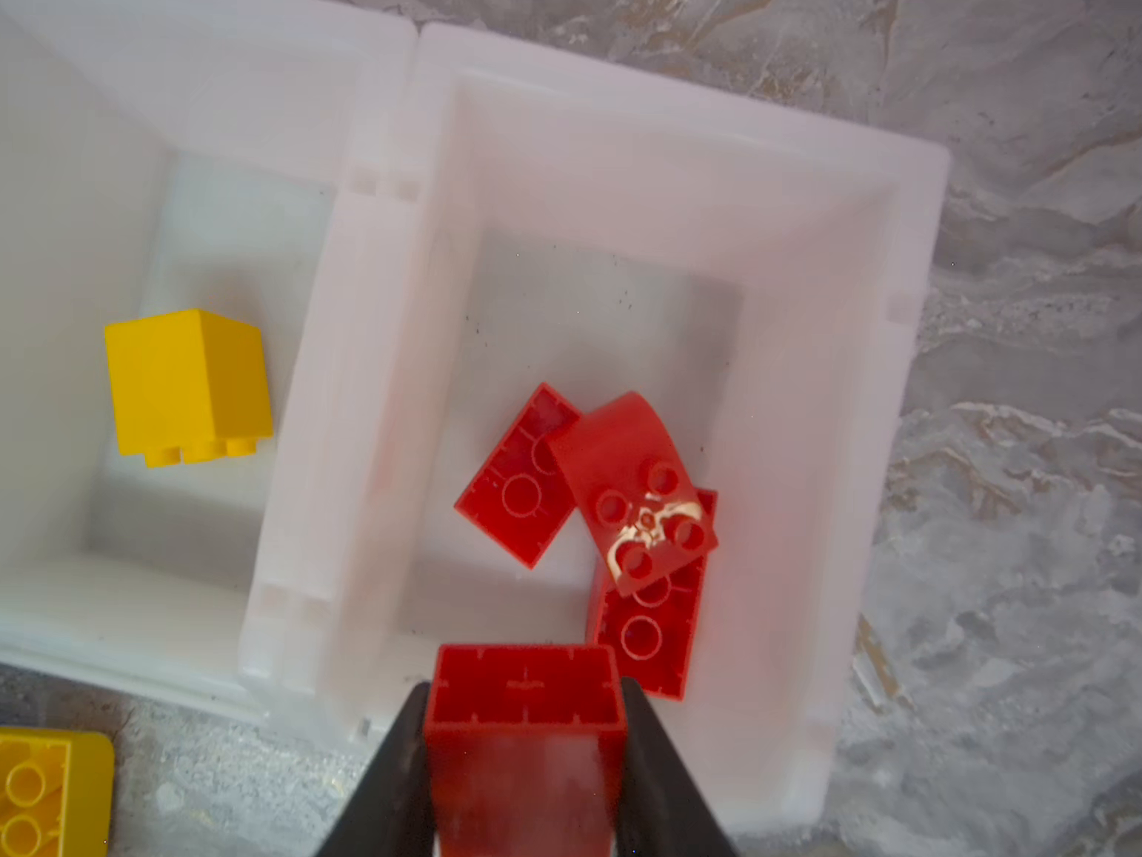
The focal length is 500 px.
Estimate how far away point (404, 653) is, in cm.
17.1
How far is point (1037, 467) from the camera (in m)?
0.186
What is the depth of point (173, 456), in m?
0.159
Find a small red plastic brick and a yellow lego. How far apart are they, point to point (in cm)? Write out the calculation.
Small red plastic brick: at (523, 727), depth ≈ 7.7 cm
Yellow lego: at (183, 359), depth ≈ 15.2 cm
Offset across the image ≈ 12.1 cm
Depth offset = 15.2 − 7.7 = 7.5 cm
Total distance = √(offset across the image² + depth offset²) = √(12.1² + 7.5²) = 14.2 cm
